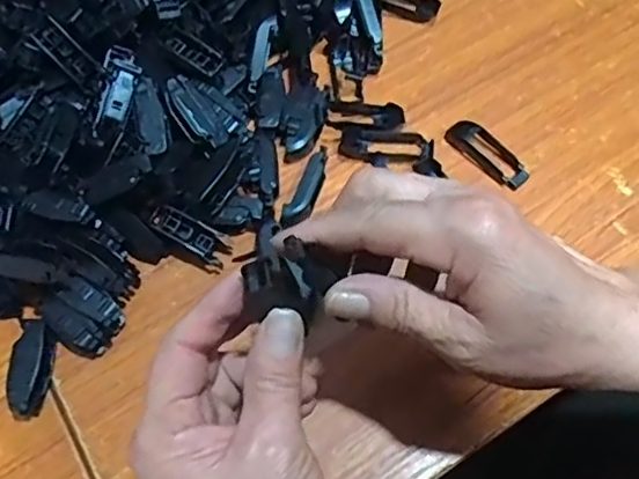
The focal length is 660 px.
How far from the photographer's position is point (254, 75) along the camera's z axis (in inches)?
16.30

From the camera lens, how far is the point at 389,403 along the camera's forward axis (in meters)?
0.342

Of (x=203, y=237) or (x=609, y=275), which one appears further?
(x=203, y=237)

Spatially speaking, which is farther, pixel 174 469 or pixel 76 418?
pixel 76 418

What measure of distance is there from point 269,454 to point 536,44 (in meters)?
0.334

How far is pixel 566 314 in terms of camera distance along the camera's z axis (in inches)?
9.32

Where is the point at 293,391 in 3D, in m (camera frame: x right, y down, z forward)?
(-0.010, 0.061, 0.261)

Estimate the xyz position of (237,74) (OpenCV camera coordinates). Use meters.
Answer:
(-0.052, -0.106, 0.421)

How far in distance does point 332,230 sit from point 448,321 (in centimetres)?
5.7

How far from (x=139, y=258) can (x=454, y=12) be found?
0.273 m

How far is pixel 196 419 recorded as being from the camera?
10.19 inches

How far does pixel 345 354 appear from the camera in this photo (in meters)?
0.352

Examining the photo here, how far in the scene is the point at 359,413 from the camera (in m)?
0.339

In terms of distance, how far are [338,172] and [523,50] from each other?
0.510ft

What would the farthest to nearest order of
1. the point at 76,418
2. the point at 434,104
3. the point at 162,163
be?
the point at 434,104
the point at 162,163
the point at 76,418

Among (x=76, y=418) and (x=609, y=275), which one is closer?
(x=609, y=275)

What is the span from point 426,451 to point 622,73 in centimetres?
27.1

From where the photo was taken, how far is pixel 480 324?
0.798ft

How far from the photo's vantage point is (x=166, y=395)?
0.843 feet

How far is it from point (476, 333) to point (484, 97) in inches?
8.94

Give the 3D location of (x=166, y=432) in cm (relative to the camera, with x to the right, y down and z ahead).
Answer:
(-5.9, 7.4, 25.2)

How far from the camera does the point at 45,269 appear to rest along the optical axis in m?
0.346

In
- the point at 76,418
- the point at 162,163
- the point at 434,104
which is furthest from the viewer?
the point at 434,104
